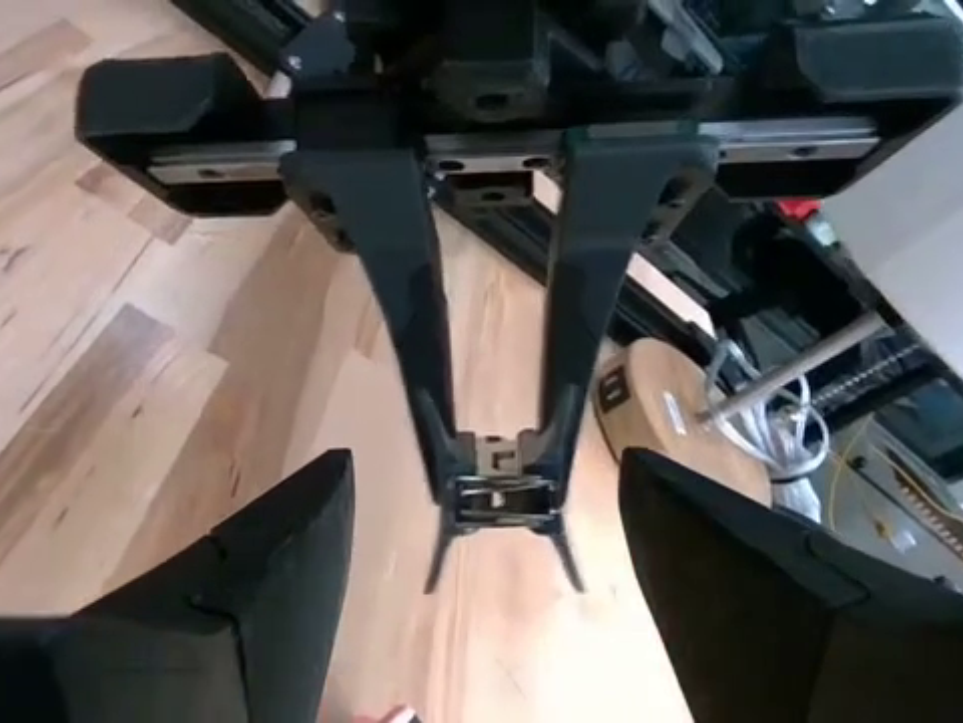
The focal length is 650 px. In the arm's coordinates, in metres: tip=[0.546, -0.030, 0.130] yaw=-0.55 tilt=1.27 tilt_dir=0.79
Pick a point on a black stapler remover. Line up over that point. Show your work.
Black stapler remover: at (500, 483)
Where the gripper would land: (189, 710)
Gap right in the image ≈ 0.019 m
Gap up in the image ≈ 0.019 m
Image right, in the arm's axes = (cos(yaw), sin(yaw)) = (cos(-0.55), sin(-0.55)) = (0.853, -0.523)
Image up, in the arm's axes = (-sin(yaw), cos(yaw)) = (0.523, 0.853)
Move = gap right * image right + gap up * image up = 0.019 * (0.853, -0.523) + 0.019 * (0.523, 0.853) = (0.026, 0.006) m
Goal = tip + move = (0.546, -0.030) + (0.026, 0.006) = (0.572, -0.024) m
Distance to move = sqrt(0.026^2 + 0.006^2) = 0.027 m
Lined up before moving (within 0.02 m)? 0.027 >= 0.02, so no
